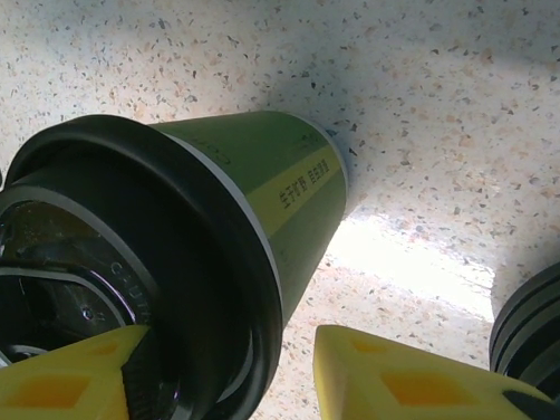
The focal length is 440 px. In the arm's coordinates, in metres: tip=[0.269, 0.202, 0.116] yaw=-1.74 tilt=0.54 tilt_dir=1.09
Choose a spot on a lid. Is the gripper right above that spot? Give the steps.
Lid: at (126, 280)
Where the gripper would land: (233, 345)
Gap right in the image ≈ -0.019 m
Gap up in the image ≈ 0.015 m
Image right, in the arm's axes = (cos(yaw), sin(yaw)) = (cos(-1.74), sin(-1.74)) = (-0.168, -0.986)
Image up, in the arm's axes = (-sin(yaw), cos(yaw)) = (0.986, -0.168)
Move = gap right × image right + gap up × image up = -0.019 × (-0.168, -0.986) + 0.015 × (0.986, -0.168) = (0.018, 0.016) m
New position = tip + move = (0.269, 0.202) + (0.018, 0.016) = (0.287, 0.218) m
Distance to move = √(0.018² + 0.016²) = 0.024 m
Lined up (within 0.02 m)? 0.024 ≥ 0.02, so no
